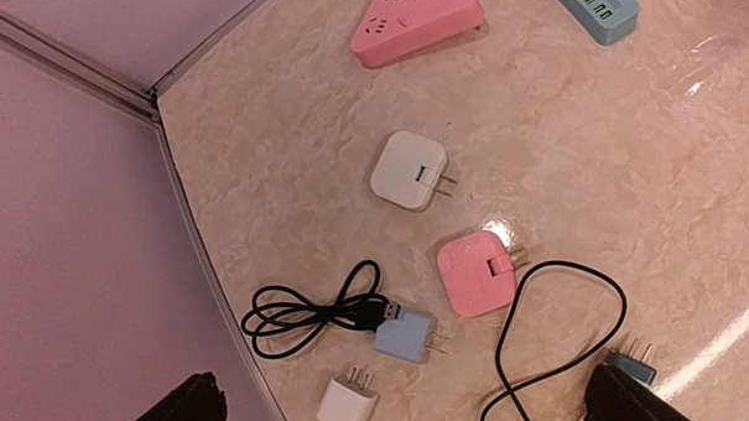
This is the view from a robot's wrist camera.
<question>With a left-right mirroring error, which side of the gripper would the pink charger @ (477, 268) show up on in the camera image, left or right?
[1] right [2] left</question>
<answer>2</answer>
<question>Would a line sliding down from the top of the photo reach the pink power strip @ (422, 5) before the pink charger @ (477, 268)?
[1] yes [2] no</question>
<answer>1</answer>
